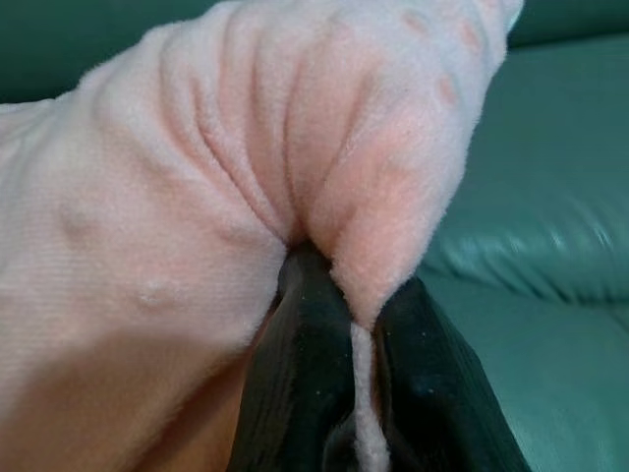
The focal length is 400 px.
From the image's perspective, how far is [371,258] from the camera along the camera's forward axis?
0.221 ft

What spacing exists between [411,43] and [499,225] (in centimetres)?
27.7

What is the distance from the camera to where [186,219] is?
0.087m

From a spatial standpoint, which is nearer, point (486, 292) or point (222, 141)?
point (222, 141)

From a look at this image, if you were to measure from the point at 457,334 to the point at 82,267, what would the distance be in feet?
0.245

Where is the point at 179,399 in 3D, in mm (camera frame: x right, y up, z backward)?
(-28, -34, -81)

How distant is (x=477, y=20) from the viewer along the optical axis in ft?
0.356

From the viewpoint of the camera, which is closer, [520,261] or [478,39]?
[478,39]

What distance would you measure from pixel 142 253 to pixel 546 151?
14.99 inches

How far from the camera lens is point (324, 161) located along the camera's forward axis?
81mm

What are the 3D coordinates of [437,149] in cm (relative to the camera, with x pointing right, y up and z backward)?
(2.3, 1.5, -7.3)

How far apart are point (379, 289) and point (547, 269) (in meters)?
0.304

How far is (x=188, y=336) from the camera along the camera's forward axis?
0.083 m

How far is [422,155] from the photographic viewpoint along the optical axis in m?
0.071

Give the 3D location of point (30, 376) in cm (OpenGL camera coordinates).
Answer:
(-5.6, -2.8, -7.8)

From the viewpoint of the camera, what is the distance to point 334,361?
0.197 feet

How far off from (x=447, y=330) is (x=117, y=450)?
0.216ft

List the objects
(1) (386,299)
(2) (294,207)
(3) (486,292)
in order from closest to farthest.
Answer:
(1) (386,299) → (2) (294,207) → (3) (486,292)

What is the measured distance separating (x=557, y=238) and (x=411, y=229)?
12.27 inches

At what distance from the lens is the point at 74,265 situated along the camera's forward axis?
0.273 ft

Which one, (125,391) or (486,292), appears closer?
(125,391)

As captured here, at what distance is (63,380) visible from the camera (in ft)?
0.258

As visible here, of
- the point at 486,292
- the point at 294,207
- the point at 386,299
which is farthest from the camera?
the point at 486,292
